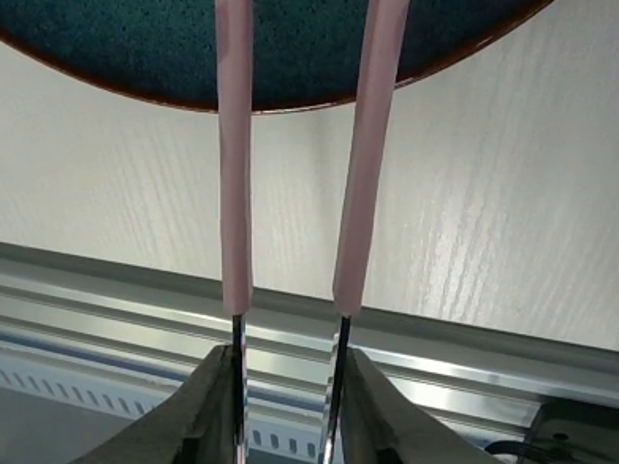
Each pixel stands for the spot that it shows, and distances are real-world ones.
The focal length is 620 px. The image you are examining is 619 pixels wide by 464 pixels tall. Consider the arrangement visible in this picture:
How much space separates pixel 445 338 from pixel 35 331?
23.2cm

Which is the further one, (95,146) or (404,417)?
(95,146)

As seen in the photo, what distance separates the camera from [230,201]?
132 millimetres

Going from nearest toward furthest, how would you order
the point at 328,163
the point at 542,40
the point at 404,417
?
the point at 404,417 < the point at 542,40 < the point at 328,163

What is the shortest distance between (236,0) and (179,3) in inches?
1.76

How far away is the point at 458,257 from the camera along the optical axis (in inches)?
8.80

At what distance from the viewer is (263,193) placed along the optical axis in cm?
22.6

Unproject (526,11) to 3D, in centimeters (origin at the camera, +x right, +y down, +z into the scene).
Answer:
(4.3, -4.4, 12.8)

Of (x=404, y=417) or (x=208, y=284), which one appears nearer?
(x=404, y=417)

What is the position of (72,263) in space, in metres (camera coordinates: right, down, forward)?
(-0.114, 0.015, 0.293)

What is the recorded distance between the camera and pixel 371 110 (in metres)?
0.13

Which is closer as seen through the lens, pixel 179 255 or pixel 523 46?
pixel 523 46

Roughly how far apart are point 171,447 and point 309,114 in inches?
5.25

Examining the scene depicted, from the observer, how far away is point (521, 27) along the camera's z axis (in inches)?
6.37

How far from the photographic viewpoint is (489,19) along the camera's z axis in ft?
0.43

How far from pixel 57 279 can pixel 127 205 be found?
8.1 centimetres

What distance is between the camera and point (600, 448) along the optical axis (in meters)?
0.27

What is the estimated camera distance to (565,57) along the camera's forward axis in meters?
0.16

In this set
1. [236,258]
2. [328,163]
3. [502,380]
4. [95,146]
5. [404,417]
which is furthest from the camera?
[502,380]

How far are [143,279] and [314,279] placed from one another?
0.285 feet

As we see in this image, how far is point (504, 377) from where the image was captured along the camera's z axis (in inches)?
10.24

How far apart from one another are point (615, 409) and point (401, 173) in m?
0.15

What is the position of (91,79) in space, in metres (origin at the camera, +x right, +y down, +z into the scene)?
(-0.059, -0.041, 0.170)
